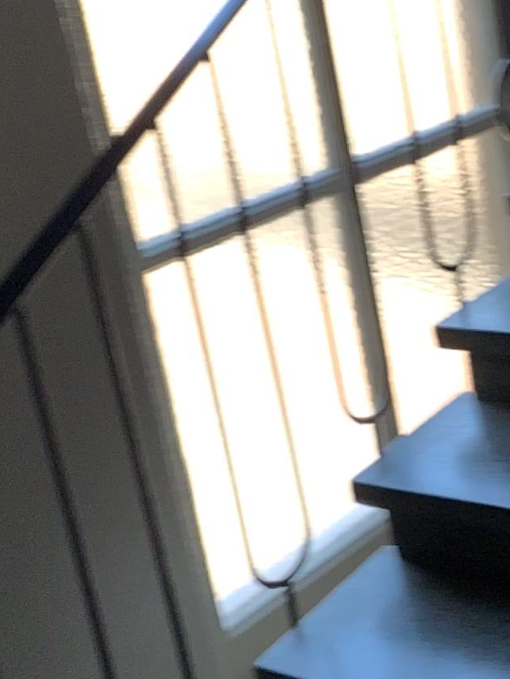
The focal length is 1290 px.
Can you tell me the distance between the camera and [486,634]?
196 cm

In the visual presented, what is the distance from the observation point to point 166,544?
7.61ft

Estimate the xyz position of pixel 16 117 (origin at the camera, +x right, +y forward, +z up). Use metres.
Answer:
(-0.37, 2.02, 0.35)

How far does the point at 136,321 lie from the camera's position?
220cm

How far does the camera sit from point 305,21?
216 cm

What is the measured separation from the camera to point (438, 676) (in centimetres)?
189

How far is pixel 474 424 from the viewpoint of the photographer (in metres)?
2.28

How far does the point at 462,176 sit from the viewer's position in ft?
10.2

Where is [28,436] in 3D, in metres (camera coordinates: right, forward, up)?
(-0.36, 2.09, -0.15)

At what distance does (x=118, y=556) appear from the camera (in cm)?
225

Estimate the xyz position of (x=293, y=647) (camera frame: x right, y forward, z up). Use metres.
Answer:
(0.06, 2.04, -0.48)

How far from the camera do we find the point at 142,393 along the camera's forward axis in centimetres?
223
